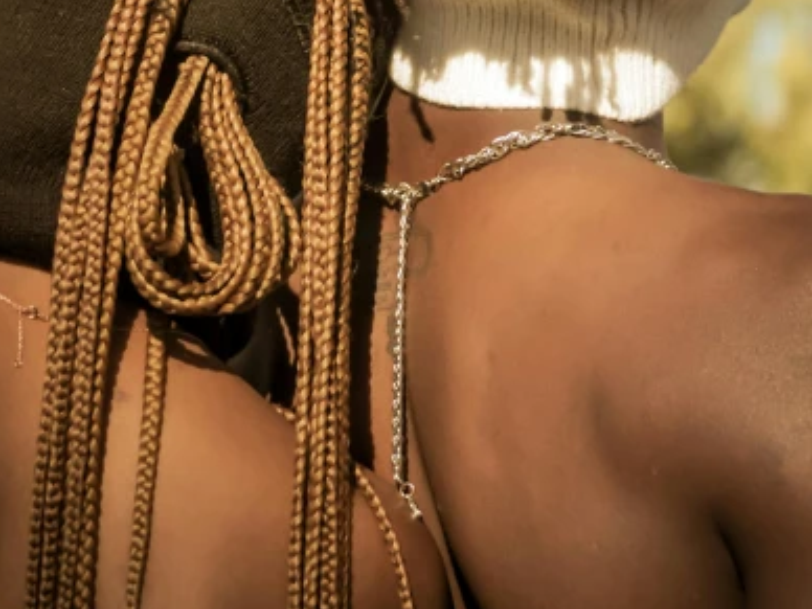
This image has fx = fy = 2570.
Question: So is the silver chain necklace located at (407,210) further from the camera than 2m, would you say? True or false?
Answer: False.

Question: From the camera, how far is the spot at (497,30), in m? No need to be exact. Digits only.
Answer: 0.96

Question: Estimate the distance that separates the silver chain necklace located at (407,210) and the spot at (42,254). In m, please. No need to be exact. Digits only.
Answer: 0.15

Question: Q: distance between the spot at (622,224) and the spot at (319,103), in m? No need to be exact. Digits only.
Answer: 0.12

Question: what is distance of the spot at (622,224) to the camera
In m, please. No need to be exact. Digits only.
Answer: 0.90

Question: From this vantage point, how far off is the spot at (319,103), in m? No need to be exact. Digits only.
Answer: 0.92

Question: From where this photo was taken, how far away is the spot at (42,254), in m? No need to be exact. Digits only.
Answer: 0.89

